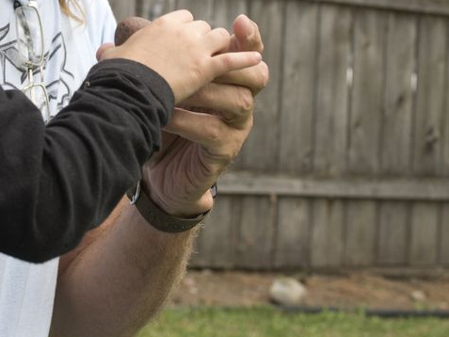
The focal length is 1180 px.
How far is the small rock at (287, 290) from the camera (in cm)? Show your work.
Endpoints: (267, 291), (307, 291)
Real span ≈ 22.5 cm
Apparent span = 307 - 267 = 40 px
Distance = focal length × real span / apparent span = 1180 × 22.5 / 40 = 663.8 cm
